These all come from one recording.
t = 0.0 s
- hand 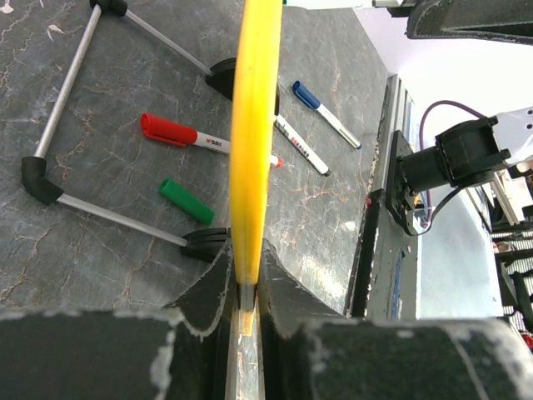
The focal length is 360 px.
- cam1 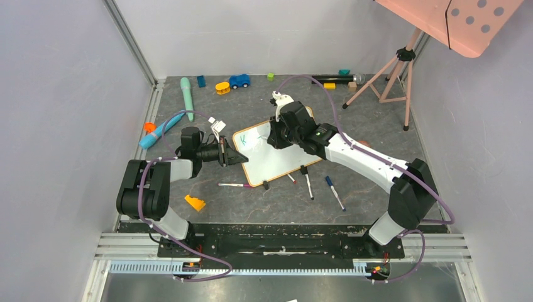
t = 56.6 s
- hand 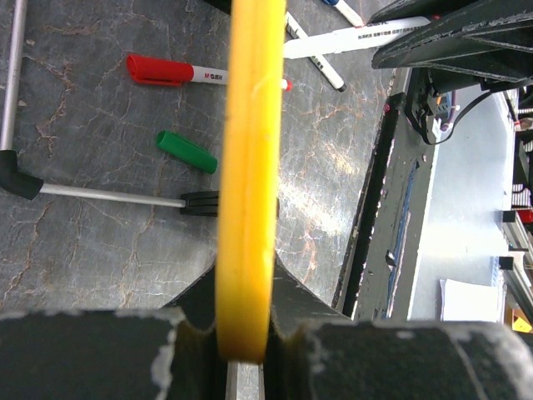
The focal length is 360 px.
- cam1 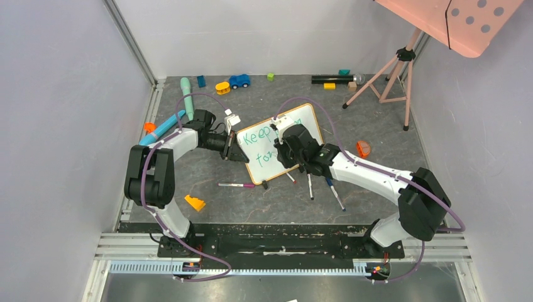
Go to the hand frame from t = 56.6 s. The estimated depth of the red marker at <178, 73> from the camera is 22.2 centimetres.
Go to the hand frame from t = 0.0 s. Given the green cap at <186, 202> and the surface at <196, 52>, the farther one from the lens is the surface at <196, 52>.
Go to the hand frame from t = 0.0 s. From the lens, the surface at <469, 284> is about 73.4 centimetres away.
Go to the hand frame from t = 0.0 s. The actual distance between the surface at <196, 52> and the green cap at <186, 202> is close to 14.1 centimetres.
